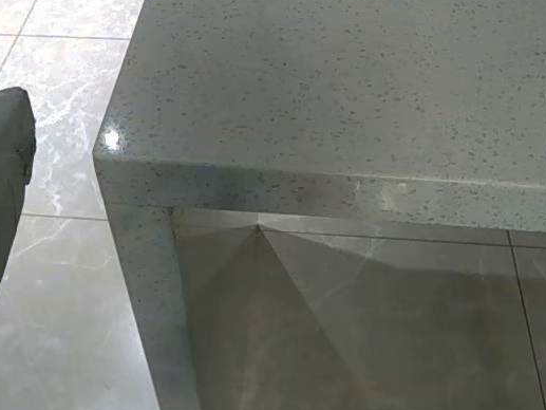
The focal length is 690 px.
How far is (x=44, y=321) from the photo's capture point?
1.299 metres

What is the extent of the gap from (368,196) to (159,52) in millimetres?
165

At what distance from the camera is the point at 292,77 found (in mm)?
422

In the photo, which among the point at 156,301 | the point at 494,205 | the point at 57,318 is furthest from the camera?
the point at 57,318

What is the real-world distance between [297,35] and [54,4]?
1.702 metres

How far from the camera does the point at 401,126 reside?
1.307 feet

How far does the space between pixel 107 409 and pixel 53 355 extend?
0.492 ft

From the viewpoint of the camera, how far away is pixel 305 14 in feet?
1.512

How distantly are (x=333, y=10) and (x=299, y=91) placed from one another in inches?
3.38

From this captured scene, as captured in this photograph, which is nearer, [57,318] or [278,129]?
[278,129]

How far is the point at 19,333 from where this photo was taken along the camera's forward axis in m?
1.282

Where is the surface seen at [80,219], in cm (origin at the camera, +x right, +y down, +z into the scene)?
(-41.2, 3.0, 144.5)

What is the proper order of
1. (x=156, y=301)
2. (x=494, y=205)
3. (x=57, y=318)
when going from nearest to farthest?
(x=494, y=205)
(x=156, y=301)
(x=57, y=318)

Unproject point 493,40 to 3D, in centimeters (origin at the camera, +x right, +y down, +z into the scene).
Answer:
(14.3, -10.7, 44.7)

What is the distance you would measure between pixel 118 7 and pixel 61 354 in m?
1.089

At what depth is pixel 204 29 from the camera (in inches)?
17.74

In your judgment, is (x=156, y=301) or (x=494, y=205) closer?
(x=494, y=205)

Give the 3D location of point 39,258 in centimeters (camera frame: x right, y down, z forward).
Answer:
(-47.9, 10.9, 138.4)

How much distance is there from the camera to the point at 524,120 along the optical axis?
0.401 meters

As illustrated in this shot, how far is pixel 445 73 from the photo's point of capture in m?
0.427

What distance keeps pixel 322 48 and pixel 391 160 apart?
0.101 m

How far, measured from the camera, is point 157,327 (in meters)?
0.528
